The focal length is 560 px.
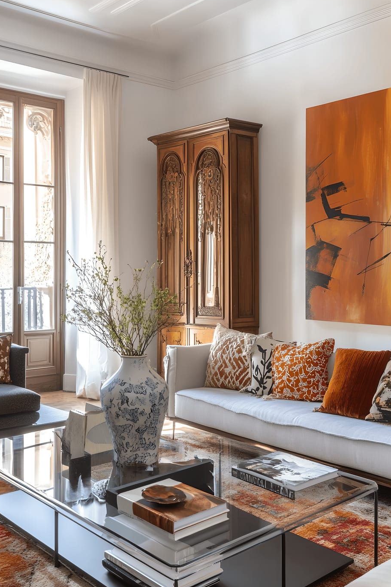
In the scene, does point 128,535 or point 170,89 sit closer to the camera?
point 128,535

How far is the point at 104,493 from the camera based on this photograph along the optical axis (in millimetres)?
2074

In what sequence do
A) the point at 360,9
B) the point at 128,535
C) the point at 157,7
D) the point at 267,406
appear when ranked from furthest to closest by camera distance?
the point at 157,7
the point at 360,9
the point at 267,406
the point at 128,535

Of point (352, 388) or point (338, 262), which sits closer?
point (352, 388)

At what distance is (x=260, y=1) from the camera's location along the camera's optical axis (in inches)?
194

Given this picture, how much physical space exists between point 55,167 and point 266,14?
256 cm

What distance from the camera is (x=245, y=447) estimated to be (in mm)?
2559

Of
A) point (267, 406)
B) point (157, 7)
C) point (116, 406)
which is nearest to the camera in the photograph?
point (116, 406)

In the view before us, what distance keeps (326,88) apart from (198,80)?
1.69m

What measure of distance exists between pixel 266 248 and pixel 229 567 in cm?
334

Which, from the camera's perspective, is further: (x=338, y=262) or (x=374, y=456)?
(x=338, y=262)

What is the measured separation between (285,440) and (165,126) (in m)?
3.97

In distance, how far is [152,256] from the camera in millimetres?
6075

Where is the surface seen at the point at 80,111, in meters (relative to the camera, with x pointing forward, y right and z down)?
(5.70, -1.15, -1.83)

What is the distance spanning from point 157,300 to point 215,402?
4.44ft

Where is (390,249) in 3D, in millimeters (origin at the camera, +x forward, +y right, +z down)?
(3992, 1381, -311)

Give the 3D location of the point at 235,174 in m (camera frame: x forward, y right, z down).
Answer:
(4.93, 0.35, -1.03)

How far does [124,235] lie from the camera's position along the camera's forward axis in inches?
230

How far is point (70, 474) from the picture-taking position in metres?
2.30

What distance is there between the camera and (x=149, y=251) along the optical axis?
19.9 ft

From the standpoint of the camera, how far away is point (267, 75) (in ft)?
16.4

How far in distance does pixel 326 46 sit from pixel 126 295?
293cm

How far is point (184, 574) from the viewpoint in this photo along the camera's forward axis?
156cm
